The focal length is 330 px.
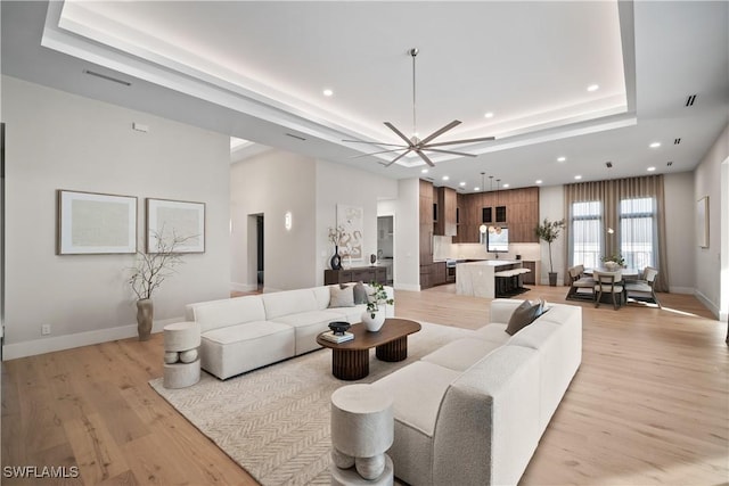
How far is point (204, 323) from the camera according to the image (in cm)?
357

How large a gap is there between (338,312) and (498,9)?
12.5ft

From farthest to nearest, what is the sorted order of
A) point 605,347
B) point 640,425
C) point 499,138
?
point 499,138
point 605,347
point 640,425

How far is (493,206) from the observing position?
11781mm

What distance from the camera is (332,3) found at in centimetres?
299

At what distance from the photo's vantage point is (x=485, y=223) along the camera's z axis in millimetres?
11898

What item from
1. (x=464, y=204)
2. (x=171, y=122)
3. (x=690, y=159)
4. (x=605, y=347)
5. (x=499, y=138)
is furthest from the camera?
(x=464, y=204)

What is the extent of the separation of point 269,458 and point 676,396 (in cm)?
346

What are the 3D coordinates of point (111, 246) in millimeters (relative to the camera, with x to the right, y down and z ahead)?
(-3486, 47, 4484)

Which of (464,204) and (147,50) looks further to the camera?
(464,204)

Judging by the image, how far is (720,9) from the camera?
2480mm

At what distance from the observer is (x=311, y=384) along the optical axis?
3.14m

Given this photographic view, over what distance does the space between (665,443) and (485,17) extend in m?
3.77

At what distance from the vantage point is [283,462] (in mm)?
2033

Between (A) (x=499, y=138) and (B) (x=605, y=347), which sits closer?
(B) (x=605, y=347)

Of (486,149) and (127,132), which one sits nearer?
(127,132)

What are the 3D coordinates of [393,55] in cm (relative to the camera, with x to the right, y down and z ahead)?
(34, -219, 380)

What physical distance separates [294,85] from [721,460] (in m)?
5.50

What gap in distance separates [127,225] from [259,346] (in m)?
2.89

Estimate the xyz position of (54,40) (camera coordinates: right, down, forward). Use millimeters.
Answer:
(-3018, -1971, 3170)

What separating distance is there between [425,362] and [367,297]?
2.41 m

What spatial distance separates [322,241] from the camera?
7.36 m

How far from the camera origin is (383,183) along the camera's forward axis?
9.13 metres
